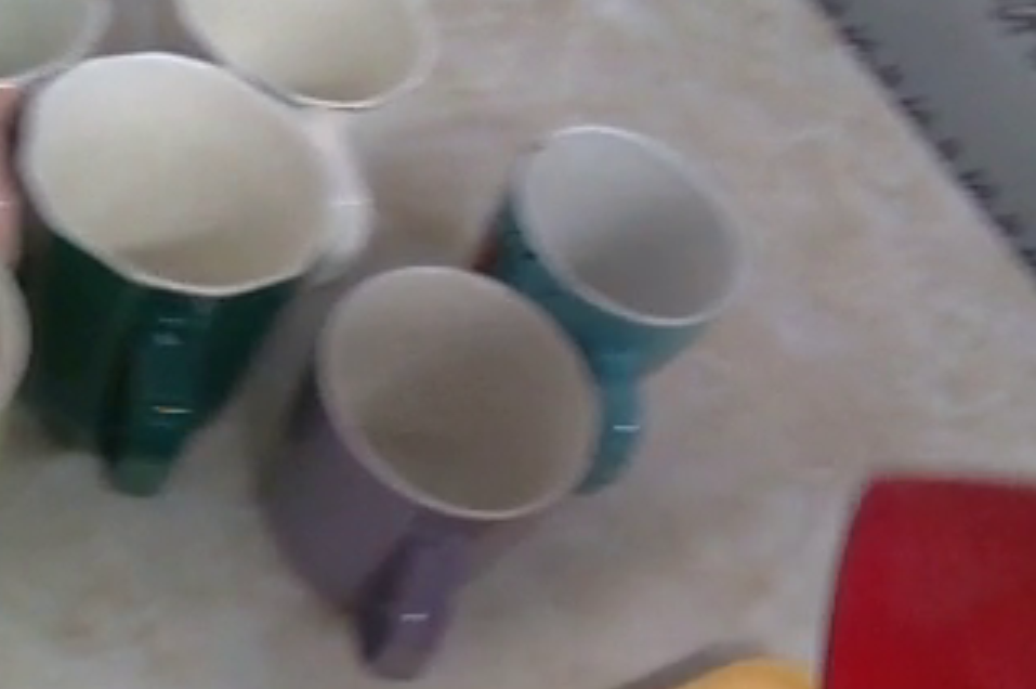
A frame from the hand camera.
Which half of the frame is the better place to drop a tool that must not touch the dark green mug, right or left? Right.
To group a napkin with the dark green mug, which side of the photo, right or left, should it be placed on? Left.
